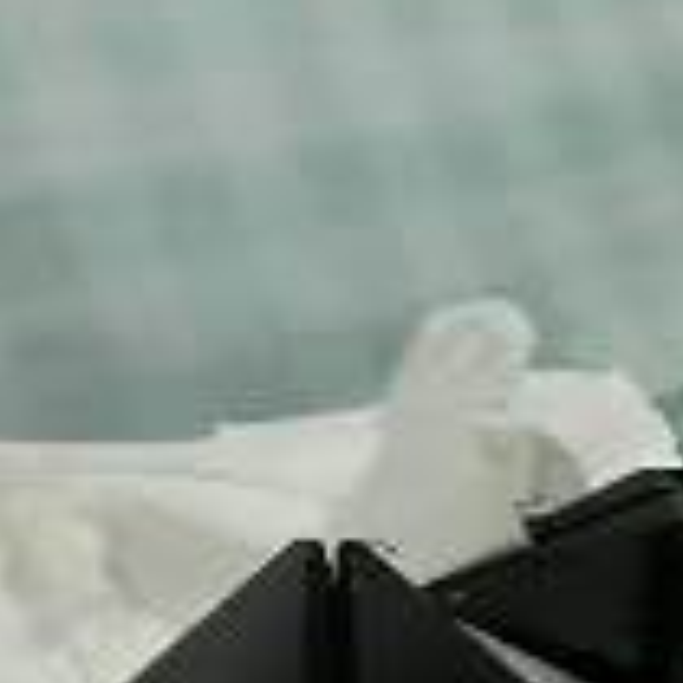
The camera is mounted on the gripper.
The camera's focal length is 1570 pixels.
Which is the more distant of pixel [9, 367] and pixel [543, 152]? pixel [543, 152]
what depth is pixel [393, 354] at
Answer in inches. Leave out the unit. 25.5
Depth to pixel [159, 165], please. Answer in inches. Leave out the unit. 24.0
